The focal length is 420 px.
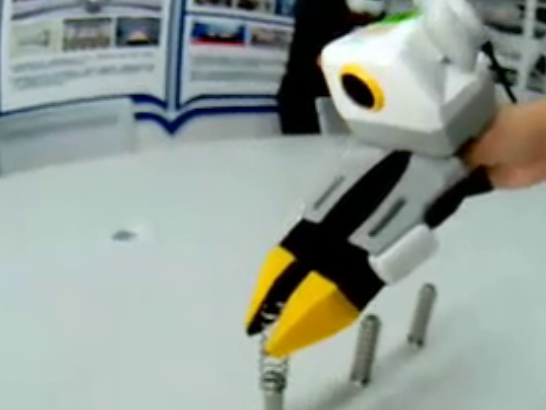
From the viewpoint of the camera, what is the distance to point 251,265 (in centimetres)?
47.9

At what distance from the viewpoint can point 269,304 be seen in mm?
215

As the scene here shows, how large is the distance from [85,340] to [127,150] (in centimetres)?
84.1

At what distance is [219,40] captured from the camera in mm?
2363

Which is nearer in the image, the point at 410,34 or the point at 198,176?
the point at 410,34

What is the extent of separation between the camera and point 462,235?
621 millimetres

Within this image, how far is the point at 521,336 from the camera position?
353 mm

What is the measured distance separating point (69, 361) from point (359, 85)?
0.296 metres

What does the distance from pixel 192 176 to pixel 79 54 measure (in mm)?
1518

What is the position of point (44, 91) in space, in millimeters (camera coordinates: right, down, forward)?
(-1148, -612, 1837)

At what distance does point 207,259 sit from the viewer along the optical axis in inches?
19.33

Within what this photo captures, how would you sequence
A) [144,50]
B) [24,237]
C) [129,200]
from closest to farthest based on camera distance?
1. [24,237]
2. [129,200]
3. [144,50]

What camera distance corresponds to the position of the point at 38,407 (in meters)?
0.245

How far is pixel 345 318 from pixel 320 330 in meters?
0.014

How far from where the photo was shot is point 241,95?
257.4 cm

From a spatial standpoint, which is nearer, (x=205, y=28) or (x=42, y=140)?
(x=42, y=140)

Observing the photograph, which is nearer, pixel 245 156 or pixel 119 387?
pixel 119 387

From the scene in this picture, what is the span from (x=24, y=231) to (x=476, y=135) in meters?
0.605

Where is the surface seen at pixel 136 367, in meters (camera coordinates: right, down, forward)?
(-0.110, 0.123, 0.299)

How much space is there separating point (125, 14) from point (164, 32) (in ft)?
0.847

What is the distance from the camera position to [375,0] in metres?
1.509

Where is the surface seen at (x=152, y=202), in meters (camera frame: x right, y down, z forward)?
(-0.202, -0.009, 0.687)

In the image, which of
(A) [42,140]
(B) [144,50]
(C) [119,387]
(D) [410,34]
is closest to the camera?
(D) [410,34]
